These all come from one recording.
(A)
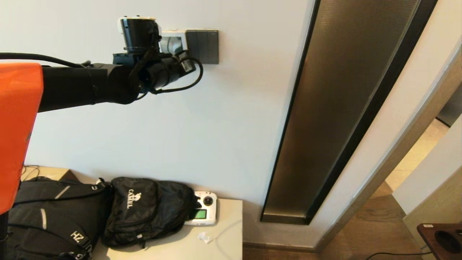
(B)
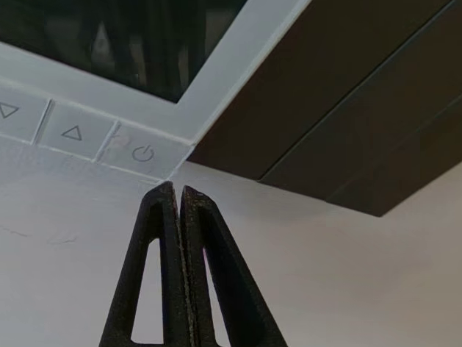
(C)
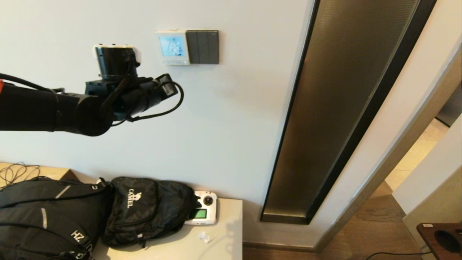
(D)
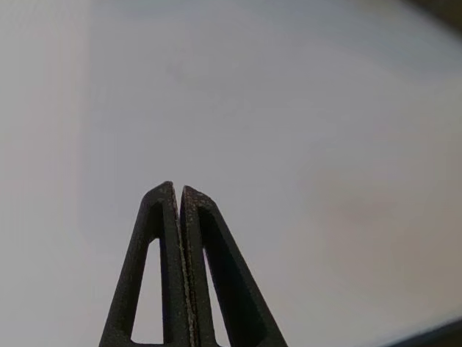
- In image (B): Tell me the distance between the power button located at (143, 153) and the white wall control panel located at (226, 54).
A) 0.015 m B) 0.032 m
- B
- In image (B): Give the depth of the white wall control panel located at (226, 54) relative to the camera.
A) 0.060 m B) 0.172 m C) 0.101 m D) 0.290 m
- C
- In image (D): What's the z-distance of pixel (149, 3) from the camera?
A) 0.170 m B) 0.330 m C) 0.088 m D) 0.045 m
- A
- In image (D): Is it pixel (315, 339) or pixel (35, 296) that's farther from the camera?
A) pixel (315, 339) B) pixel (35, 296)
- A
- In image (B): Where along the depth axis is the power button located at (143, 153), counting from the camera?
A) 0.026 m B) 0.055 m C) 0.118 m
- C
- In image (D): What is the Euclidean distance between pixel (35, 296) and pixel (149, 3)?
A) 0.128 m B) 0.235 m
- B
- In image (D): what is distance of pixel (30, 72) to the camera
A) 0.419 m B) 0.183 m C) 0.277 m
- B
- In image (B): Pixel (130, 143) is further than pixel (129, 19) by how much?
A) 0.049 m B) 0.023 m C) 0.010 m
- B
